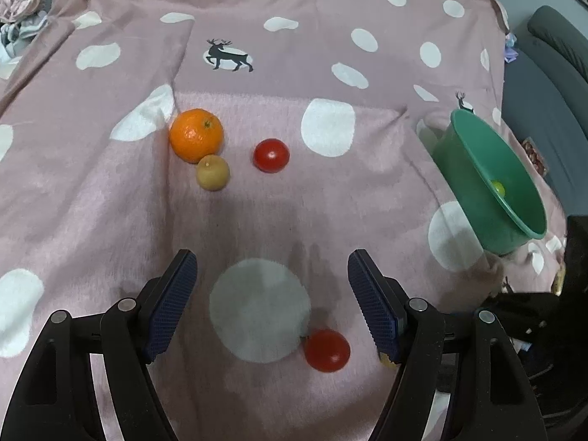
How far should the jaws open to grab the small tan fruit at (213,172)? -> Probably around 2.6 cm.
How wide is the red tomato at (271,155) from the gripper's point of view? -> Looks like 3.1 cm.
How far does the round orange at (195,135) lie from the point of view of this shot? -> The round orange at (195,135) sits about 18.5 cm away.
